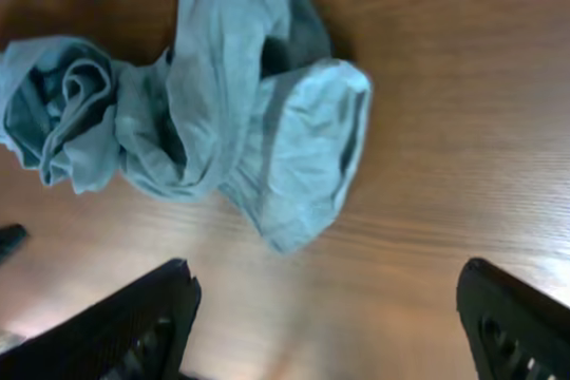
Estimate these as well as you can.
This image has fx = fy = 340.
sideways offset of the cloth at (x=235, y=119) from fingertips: left 5.7 cm
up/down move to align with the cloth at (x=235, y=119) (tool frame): up 2.2 cm
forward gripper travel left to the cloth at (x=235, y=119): 13.8 cm
